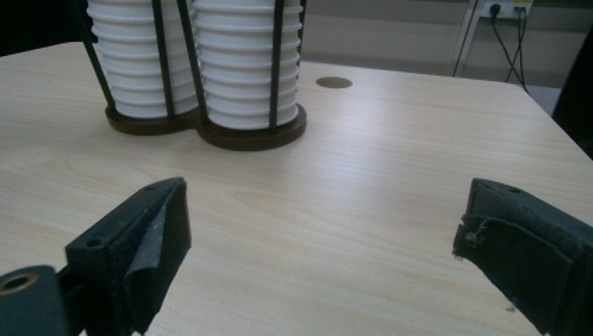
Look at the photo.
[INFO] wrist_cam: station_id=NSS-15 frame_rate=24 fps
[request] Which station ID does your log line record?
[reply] NSS-15
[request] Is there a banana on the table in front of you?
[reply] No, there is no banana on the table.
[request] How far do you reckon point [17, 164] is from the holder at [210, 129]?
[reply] 153 mm.
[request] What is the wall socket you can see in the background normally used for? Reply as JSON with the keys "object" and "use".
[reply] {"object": "wall socket", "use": "supplying electricity to plugged-in devices"}
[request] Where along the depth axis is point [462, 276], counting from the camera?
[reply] 159 mm.
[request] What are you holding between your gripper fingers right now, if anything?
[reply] Nothing
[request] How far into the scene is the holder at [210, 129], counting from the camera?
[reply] 267 mm.
